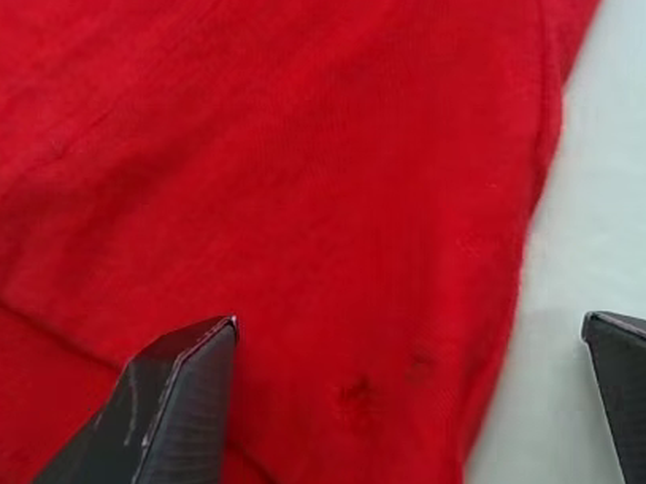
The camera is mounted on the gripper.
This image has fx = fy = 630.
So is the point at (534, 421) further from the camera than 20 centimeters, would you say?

No.

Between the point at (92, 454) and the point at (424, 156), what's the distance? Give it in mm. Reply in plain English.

The real-world distance between the point at (92, 454) and the point at (424, 156) is approximately 78 millimeters.

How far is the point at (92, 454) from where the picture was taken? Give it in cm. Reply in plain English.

The camera is separated from the point at (92, 454) by 6.4 centimeters.

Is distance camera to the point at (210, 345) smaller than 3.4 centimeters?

No.

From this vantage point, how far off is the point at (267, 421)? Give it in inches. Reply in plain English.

The camera is separated from the point at (267, 421) by 3.8 inches.

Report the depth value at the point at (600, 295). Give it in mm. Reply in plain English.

From the viewpoint of this photo, the point at (600, 295) is 108 millimeters away.

